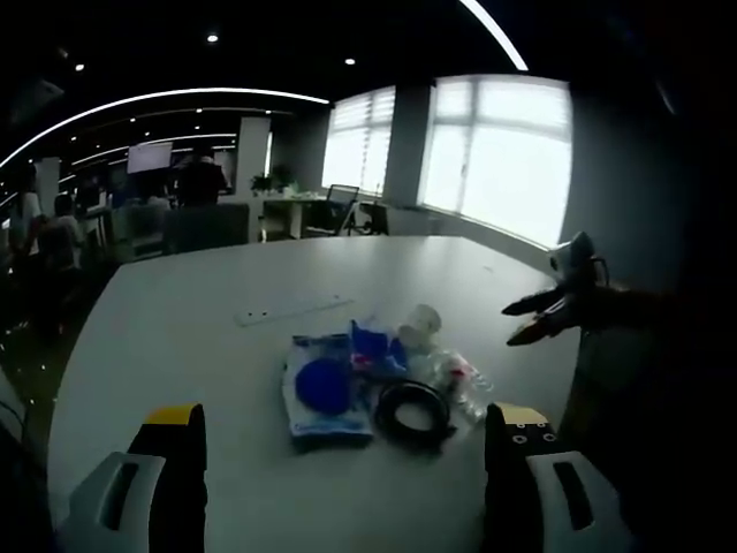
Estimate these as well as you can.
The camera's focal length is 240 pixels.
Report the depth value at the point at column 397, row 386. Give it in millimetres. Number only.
369
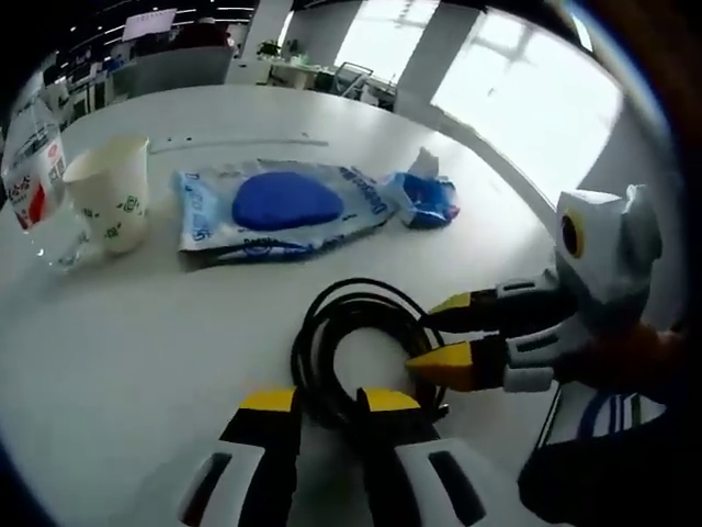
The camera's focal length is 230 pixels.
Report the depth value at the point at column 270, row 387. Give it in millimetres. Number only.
127
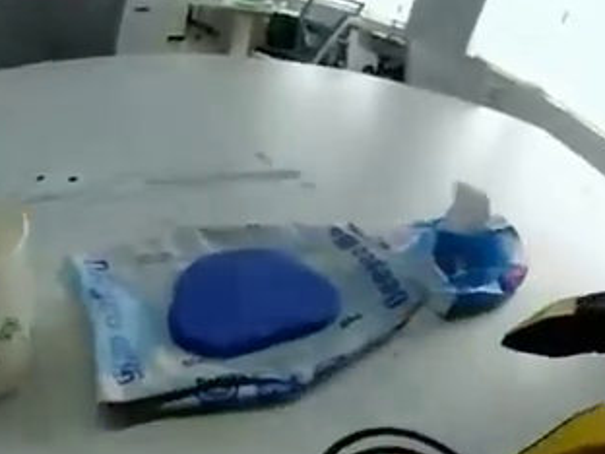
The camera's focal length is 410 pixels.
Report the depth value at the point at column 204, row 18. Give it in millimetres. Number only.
3575
